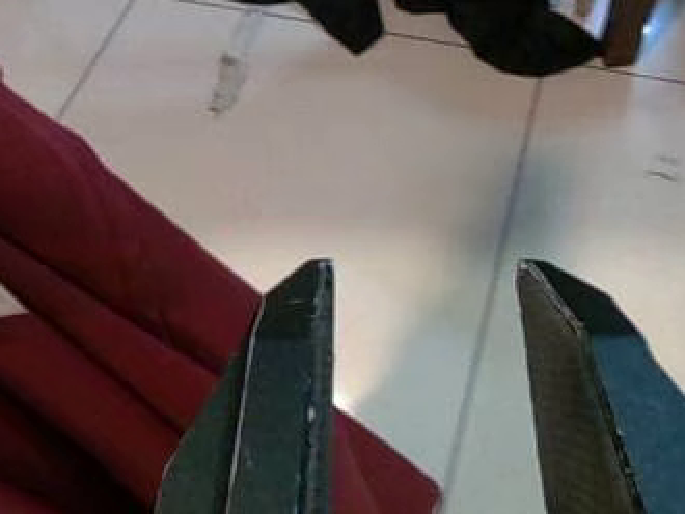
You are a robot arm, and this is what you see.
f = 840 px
Which has the larger depth value, pixel (322, 75) or pixel (399, 262)?
Pixel (322, 75).
What's the camera's distance to pixel (422, 239)? (Unit: metres) Round it.
About 0.91 m.
How much distance separates the camera from pixel (648, 30)? (Unit: metres) Round it.
About 1.02 m.
Tell me how far into the scene pixel (515, 13) sits, measured from the camera. (Unit: metres) Round it.
About 1.00 m.
Camera distance of pixel (268, 506)? (Unit: metres) Round it.
About 0.07 m.
